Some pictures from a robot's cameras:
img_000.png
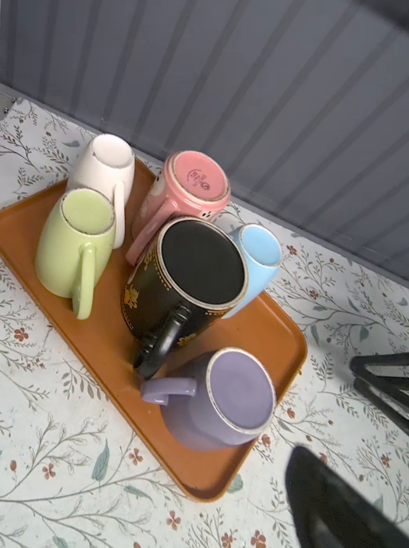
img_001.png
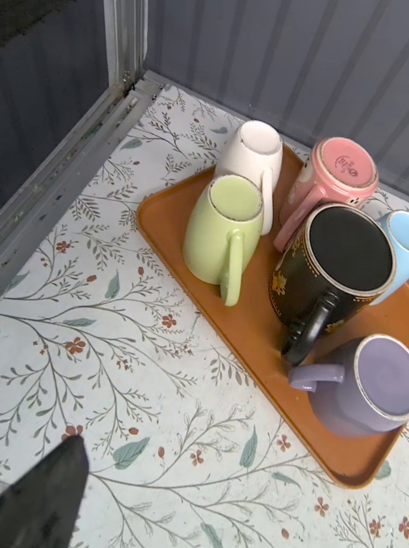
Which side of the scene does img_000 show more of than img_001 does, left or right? Right.
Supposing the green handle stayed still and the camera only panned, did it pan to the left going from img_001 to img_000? No.
